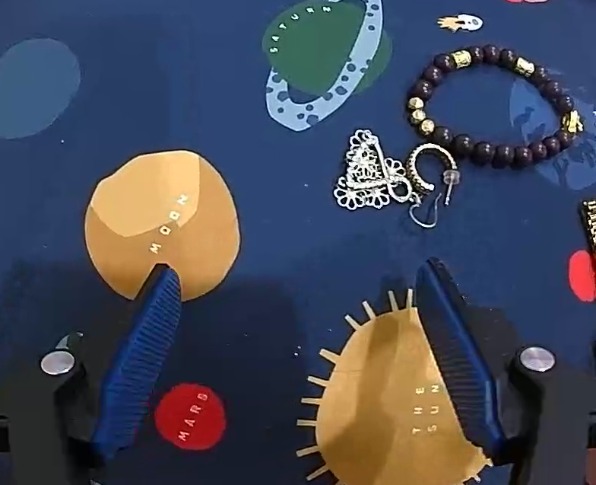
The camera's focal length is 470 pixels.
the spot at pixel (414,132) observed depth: 15 centimetres
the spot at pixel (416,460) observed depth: 13 centimetres
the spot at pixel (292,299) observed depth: 13 centimetres
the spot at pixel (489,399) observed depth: 8 centimetres
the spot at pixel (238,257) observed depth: 14 centimetres
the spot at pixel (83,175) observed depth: 13 centimetres
